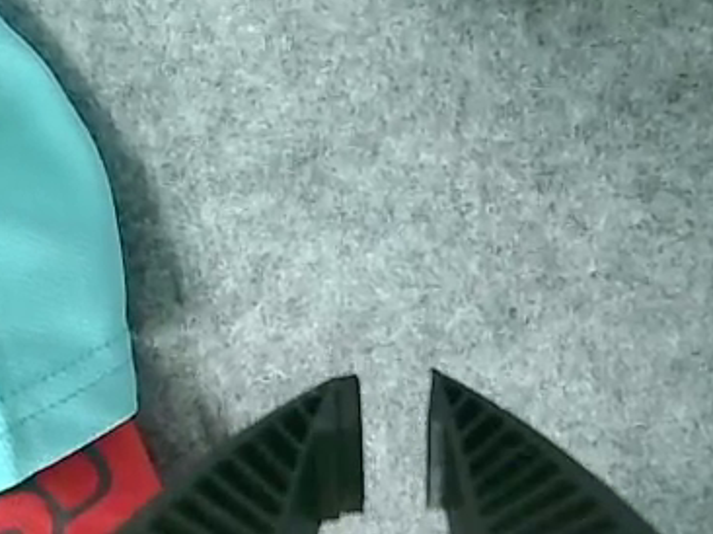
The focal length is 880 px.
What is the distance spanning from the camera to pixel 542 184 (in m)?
0.22

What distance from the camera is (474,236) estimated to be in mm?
225

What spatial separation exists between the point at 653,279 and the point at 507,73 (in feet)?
0.21

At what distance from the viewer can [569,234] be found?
22.3 centimetres

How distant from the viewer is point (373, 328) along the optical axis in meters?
0.23

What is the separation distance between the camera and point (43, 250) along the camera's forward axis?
20.0 cm

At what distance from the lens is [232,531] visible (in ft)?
0.32

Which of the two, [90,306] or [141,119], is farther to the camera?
[141,119]

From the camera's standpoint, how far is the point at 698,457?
23.1cm

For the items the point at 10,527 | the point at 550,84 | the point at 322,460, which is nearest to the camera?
the point at 322,460

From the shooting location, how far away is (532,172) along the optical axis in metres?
0.22

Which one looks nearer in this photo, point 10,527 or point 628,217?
point 10,527

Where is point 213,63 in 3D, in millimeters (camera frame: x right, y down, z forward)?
(-36, -51, 222)

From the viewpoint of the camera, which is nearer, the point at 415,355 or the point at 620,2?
the point at 620,2

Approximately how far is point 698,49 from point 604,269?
0.06 metres

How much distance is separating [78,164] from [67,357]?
0.156ft

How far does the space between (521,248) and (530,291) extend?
0.01 meters

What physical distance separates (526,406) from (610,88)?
8.6 cm

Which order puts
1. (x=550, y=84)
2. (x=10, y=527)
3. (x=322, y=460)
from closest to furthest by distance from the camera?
(x=322, y=460) < (x=10, y=527) < (x=550, y=84)

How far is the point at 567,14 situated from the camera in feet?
0.69

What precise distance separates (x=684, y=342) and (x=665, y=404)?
1.8cm

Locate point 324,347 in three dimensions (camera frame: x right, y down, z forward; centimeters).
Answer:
(-0.9, 2.2, 23.6)

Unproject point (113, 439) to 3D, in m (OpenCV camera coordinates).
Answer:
(-0.060, 0.043, 0.222)
